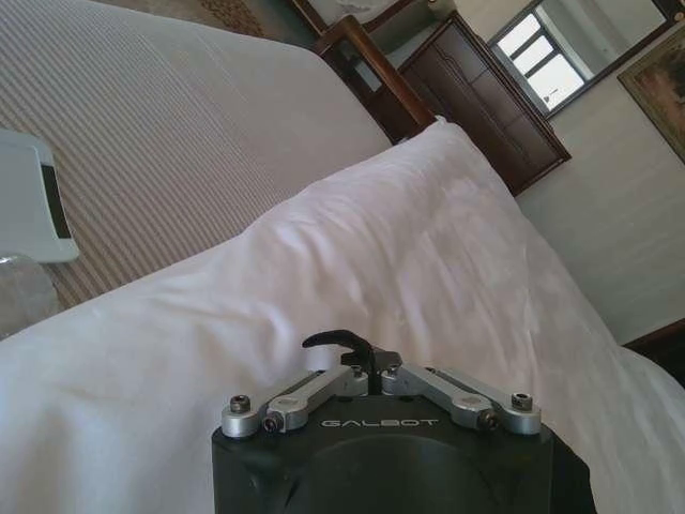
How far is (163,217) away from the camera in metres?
0.47

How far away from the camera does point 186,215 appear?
1.657 ft

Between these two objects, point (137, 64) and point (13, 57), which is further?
point (137, 64)

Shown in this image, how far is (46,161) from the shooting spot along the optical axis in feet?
1.30

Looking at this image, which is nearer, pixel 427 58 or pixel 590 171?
pixel 427 58

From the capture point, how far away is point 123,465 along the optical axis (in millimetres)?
157

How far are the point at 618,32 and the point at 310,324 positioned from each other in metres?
3.35

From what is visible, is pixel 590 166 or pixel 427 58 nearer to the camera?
pixel 427 58

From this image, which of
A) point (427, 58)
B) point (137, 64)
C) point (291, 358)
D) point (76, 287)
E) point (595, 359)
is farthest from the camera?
point (427, 58)

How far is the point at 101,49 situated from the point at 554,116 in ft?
10.15

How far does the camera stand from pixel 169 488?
0.538 feet

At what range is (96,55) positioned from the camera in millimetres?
549

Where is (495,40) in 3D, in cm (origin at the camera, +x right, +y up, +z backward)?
(103.7, 154.2, -289.9)

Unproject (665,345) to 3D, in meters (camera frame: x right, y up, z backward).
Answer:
(2.389, -0.615, -3.126)

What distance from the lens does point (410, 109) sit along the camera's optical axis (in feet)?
4.66

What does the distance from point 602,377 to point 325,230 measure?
0.72 meters

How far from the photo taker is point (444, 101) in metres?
2.74

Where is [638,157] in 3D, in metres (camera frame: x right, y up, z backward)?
(2.029, 0.727, -2.896)

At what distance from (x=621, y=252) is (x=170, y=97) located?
342.3cm

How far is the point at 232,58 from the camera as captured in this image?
2.798 ft

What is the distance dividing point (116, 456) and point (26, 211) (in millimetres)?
294

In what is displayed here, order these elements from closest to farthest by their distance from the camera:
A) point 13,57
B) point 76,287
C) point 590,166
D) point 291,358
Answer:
point 291,358
point 76,287
point 13,57
point 590,166

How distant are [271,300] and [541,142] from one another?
2.81 meters
